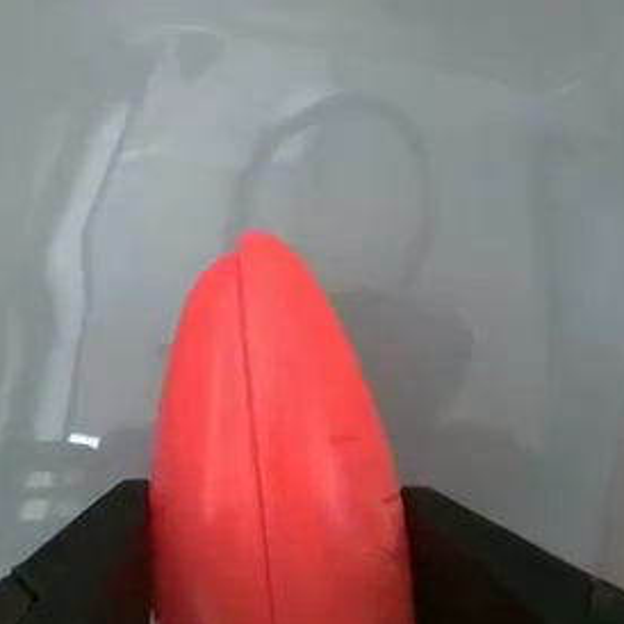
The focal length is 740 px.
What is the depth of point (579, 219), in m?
0.122
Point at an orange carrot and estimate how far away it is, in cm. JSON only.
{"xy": [274, 527], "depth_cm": 8.9}
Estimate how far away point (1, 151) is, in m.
0.128
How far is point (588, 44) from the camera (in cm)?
12.0
